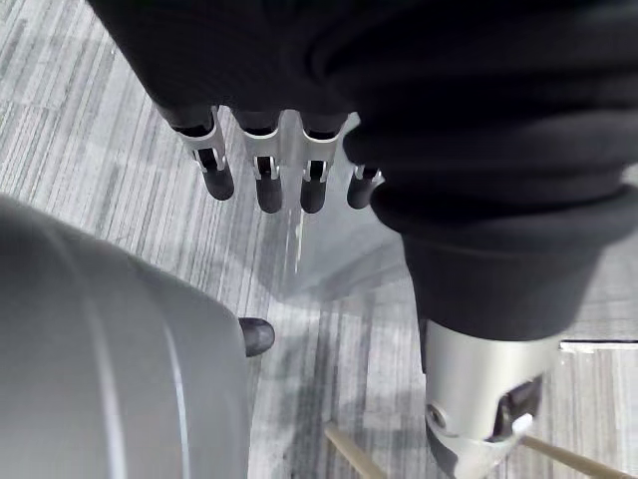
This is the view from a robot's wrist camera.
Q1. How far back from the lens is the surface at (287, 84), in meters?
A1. 0.074 m

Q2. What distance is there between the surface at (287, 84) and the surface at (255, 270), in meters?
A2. 0.505 m

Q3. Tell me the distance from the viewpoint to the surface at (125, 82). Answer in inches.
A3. 22.9 in

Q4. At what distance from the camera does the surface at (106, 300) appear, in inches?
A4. 4.7 in

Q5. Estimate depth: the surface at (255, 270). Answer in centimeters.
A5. 55.7 cm

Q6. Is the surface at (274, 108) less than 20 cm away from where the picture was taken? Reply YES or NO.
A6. YES

